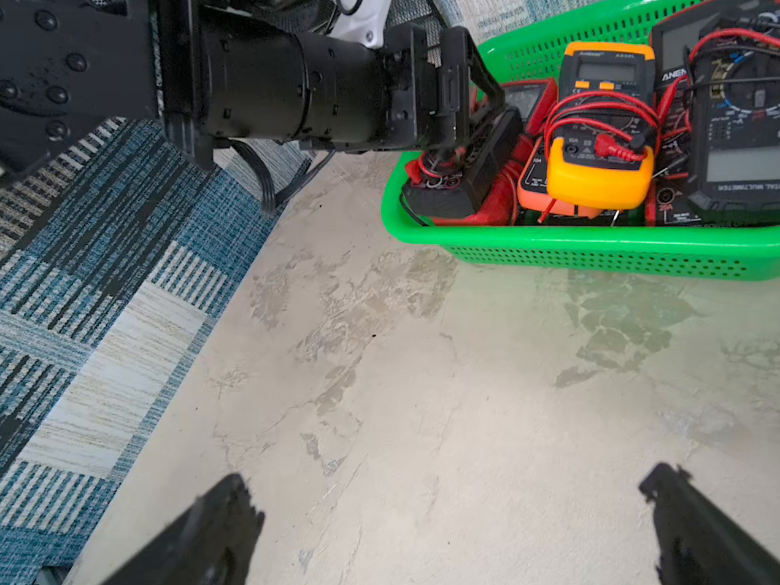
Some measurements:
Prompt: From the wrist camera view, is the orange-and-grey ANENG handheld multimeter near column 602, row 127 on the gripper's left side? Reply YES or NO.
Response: NO.

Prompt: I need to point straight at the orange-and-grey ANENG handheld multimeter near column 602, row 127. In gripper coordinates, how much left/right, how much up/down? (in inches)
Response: Right 3.9in; up 1.6in.

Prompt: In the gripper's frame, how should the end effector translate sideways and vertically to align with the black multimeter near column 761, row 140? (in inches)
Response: Right 6.8in; up 1.7in.

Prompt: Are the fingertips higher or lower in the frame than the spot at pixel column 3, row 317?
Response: Lower.

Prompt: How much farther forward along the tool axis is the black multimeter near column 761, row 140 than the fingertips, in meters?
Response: 0.175m.

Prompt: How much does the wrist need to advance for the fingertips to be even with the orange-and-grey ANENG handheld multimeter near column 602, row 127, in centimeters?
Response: 21.9cm.

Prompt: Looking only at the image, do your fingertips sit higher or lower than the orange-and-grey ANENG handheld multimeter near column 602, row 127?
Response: Lower.

